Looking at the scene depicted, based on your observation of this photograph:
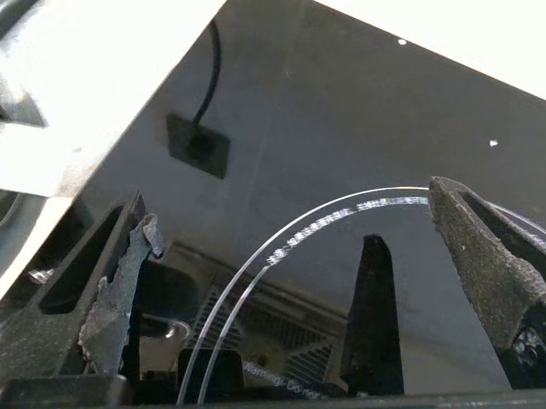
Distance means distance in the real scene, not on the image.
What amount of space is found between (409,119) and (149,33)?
0.114 metres

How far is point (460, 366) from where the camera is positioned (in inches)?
4.77

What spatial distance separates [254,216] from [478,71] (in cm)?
13.5

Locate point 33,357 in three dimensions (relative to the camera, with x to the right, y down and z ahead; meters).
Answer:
(-0.039, 0.025, 0.058)

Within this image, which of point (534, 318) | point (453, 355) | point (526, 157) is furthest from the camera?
point (526, 157)

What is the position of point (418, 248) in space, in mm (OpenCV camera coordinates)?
(54, 16, 135)

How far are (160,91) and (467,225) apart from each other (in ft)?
0.383

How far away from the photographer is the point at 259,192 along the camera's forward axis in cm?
13.2

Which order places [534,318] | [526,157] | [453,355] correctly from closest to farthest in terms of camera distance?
[534,318] → [453,355] → [526,157]

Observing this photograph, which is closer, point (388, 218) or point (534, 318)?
point (534, 318)

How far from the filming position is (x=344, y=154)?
14.4cm

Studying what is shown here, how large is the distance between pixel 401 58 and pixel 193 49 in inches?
3.74

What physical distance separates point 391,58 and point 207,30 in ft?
0.274

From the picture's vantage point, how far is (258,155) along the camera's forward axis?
0.448 feet

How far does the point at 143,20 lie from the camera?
147 millimetres

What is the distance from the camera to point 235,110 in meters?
0.142

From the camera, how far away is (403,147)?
151 millimetres

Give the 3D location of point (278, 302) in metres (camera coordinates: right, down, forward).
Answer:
(0.002, 0.034, 0.127)

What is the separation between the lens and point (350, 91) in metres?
0.157

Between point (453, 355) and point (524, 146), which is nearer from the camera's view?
point (453, 355)

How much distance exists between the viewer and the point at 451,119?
0.161 meters

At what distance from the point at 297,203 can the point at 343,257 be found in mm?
25

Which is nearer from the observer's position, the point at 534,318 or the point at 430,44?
the point at 534,318
